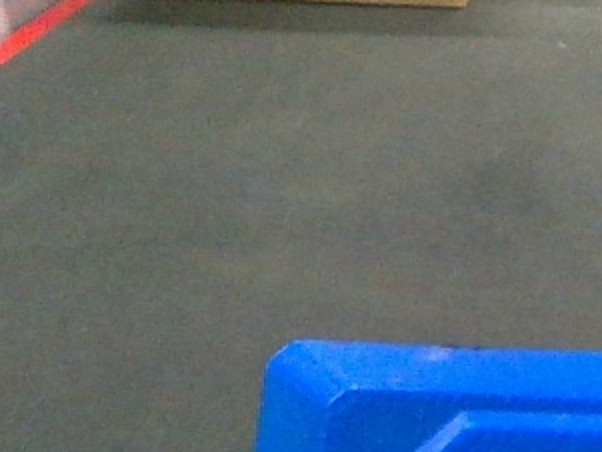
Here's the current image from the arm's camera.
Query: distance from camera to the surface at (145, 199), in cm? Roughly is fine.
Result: 66 centimeters
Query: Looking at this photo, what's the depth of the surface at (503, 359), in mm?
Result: 68 millimeters
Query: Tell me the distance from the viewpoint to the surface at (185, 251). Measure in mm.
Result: 591 millimeters
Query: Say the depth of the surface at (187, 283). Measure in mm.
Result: 554 millimeters
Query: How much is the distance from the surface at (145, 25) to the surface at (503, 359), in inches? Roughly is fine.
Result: 41 inches
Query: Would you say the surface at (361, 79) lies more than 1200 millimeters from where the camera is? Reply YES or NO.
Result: NO
